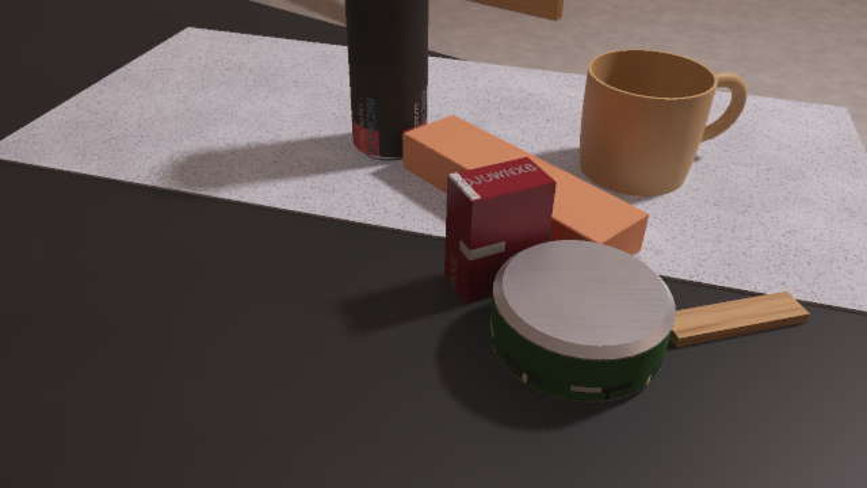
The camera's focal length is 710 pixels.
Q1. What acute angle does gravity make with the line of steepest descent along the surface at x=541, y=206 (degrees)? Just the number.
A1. 0

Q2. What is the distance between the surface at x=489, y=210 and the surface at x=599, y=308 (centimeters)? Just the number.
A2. 7

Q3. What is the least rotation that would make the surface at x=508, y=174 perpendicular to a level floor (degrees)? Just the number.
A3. 90

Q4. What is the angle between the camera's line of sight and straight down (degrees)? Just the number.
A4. 54

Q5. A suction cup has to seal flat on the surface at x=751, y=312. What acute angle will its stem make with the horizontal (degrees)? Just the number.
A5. 90

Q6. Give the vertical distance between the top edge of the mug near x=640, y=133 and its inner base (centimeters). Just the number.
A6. 7

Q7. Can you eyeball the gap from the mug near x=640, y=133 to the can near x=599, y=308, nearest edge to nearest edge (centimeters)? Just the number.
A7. 10

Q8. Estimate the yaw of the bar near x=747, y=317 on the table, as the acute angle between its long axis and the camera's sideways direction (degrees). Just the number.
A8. 15

